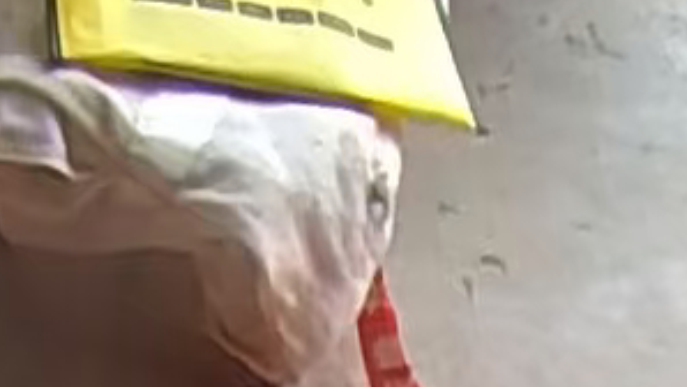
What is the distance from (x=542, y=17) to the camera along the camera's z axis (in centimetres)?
152.8

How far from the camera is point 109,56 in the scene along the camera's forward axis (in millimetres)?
1019

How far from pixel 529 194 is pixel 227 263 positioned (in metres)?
0.39

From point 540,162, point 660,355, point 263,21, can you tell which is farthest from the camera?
point 540,162

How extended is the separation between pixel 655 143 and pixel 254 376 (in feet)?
1.70

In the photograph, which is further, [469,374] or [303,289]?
[469,374]

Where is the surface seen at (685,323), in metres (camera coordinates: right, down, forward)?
(0.255, 0.097, 1.212)

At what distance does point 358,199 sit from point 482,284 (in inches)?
8.40

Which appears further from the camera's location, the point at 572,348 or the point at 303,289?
the point at 572,348

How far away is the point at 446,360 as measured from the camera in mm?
1143

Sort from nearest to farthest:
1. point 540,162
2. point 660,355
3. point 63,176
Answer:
point 63,176, point 660,355, point 540,162

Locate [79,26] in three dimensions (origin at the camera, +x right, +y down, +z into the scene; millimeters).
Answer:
(-173, -109, 1026)

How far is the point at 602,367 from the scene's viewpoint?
1.16 meters

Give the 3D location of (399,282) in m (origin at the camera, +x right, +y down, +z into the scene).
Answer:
(0.042, 0.066, 1.200)

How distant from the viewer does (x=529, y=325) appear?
1187 millimetres

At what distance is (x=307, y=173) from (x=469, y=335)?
0.23m

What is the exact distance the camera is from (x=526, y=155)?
1.36m

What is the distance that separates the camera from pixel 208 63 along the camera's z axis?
1.07 m

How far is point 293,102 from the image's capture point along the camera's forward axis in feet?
3.49

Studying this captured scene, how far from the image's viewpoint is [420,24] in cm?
113.9

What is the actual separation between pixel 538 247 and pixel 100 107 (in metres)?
0.42

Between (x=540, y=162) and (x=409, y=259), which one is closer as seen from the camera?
(x=409, y=259)

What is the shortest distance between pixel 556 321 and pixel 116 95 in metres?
0.40
